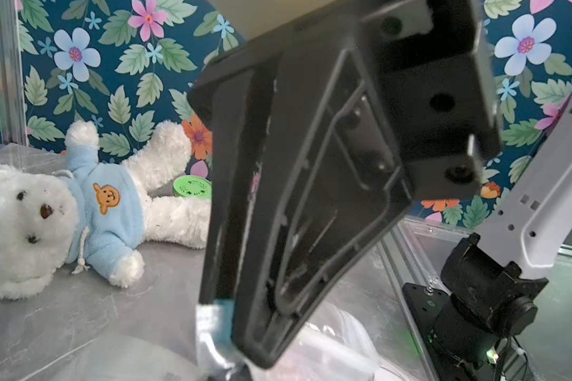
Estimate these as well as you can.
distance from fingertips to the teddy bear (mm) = 379
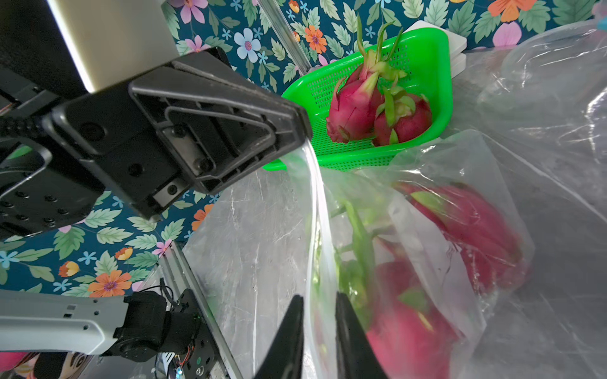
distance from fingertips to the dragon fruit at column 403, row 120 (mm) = 273
